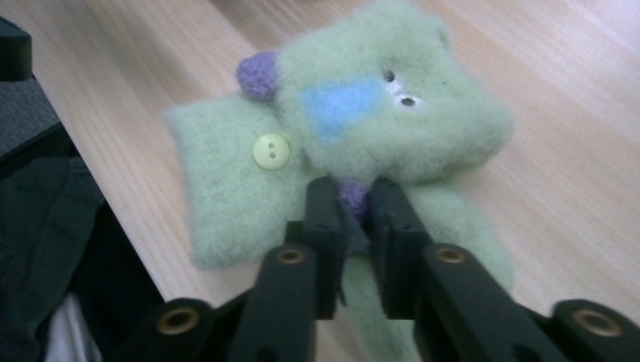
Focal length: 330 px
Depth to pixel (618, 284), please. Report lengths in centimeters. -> It's 11.7 cm away.
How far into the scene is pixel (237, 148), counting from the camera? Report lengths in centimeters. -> About 10.3 cm from the camera.
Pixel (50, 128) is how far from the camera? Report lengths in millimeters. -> 358 mm.
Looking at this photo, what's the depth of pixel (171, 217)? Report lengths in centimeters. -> Estimated at 13.7 cm.
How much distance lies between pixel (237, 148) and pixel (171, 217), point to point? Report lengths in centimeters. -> Around 5.6 cm, point to point.
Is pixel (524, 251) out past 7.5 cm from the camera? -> yep
